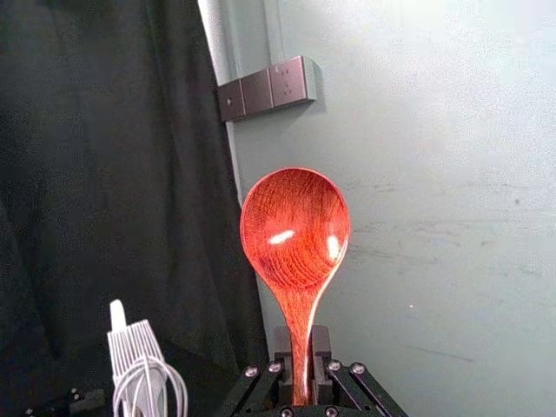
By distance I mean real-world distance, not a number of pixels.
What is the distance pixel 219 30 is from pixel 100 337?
2.547 feet

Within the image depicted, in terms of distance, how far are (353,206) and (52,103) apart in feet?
2.15

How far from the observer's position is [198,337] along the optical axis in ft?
2.99

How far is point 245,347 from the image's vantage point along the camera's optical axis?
0.93m

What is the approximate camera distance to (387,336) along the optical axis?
72.7 centimetres

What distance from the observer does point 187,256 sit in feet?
2.90

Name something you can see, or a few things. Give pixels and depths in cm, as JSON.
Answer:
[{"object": "dark curtain", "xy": [105, 174], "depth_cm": 76.5}, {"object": "socket panel", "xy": [265, 89], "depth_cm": 74.8}]

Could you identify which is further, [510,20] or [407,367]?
[407,367]

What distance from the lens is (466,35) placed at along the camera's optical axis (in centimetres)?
53.6

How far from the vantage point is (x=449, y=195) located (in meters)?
0.60

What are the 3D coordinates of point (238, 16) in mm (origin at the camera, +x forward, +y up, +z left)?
(811, 459, 93)

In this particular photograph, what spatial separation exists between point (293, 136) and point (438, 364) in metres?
0.56

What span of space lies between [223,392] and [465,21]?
711 millimetres

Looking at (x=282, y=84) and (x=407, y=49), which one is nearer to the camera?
(x=407, y=49)

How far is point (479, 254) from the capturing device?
0.58 metres

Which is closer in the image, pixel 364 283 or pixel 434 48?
pixel 434 48

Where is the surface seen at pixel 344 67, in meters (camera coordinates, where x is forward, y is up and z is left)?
(0.673, 0.280, -0.132)

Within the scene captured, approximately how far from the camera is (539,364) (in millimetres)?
559
